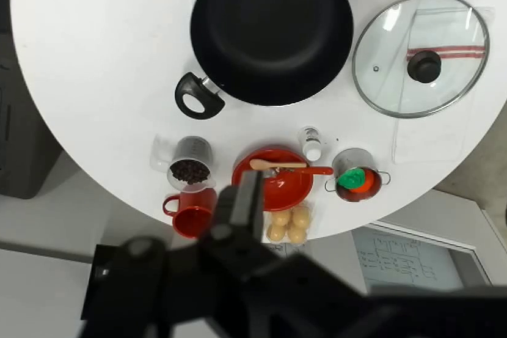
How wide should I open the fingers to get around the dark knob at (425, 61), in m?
Around 0.058 m across.
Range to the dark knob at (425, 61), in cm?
79.9 cm from the camera.
